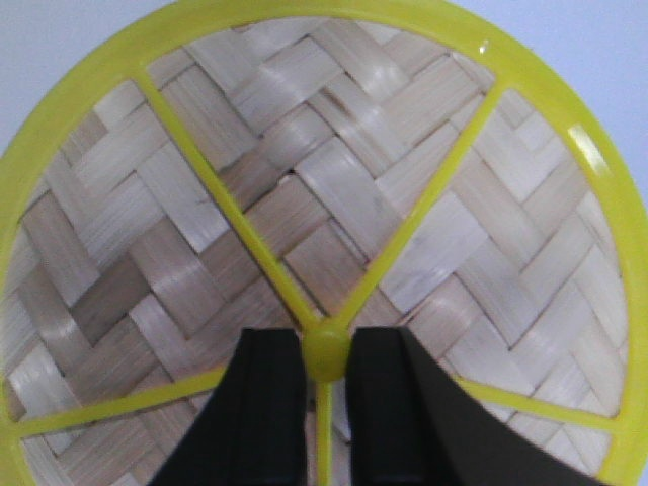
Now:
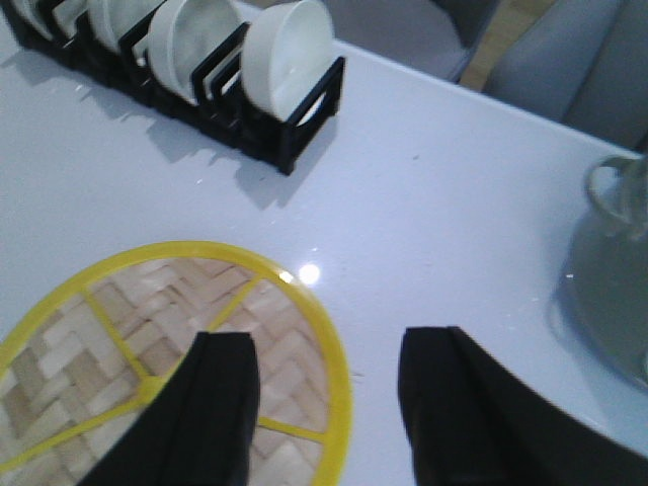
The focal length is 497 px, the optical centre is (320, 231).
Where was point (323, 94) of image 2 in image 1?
out of view
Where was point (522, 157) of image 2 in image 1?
out of view
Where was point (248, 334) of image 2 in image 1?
on the gripper
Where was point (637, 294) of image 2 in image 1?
out of view
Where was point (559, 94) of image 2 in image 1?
out of view
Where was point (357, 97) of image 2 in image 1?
out of view
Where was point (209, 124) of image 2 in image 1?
out of view
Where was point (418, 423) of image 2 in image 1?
on the gripper
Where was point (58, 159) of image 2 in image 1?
out of view
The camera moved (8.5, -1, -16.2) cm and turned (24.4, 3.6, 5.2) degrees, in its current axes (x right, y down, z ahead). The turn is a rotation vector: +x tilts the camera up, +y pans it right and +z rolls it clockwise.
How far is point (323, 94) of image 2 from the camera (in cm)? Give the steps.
Same point in image 1: out of view, so can't triangulate
Estimated depth ~ 51.9 cm
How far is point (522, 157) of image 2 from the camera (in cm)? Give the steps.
Same point in image 1: out of view, so can't triangulate
Estimated depth ~ 57.5 cm
